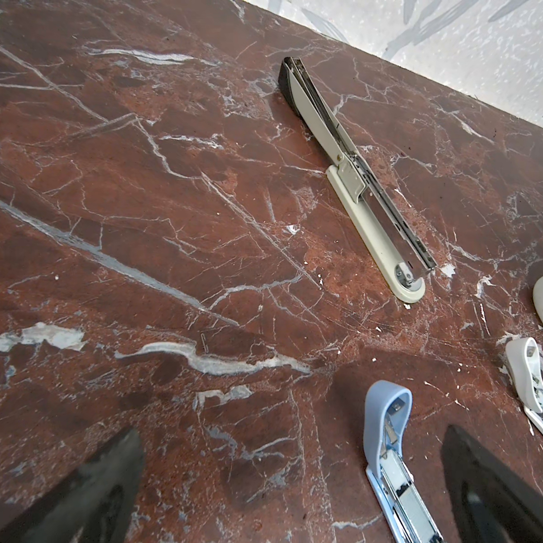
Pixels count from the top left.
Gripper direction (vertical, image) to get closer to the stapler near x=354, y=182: up.
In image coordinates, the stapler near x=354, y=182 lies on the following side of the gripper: right.
